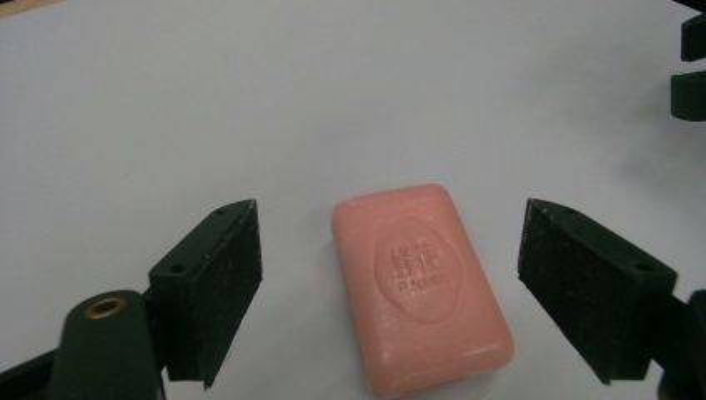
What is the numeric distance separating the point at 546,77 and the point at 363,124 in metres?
0.131

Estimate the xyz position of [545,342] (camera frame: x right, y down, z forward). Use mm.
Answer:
(80, 59, 149)

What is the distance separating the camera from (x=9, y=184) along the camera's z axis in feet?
0.610

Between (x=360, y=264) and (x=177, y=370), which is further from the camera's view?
(x=360, y=264)

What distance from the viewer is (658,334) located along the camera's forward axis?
0.065 metres

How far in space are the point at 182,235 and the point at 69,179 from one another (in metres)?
0.075

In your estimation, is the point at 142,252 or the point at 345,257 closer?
the point at 345,257

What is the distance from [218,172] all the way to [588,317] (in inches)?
6.82

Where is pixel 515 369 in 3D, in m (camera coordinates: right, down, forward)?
(0.064, 0.067, 0.143)

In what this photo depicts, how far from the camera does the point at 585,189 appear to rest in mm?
191

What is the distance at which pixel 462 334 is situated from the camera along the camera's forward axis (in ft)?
0.404

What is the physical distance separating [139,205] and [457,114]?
0.602 ft

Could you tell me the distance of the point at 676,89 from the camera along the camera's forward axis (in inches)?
6.81

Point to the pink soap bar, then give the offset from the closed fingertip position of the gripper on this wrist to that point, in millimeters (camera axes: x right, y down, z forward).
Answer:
(422, 282), offset (16, 23, 18)

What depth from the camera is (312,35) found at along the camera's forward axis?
260mm

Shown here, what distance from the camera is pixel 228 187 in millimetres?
187

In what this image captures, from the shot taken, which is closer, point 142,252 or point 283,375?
point 283,375

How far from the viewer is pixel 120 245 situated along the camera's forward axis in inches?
6.63
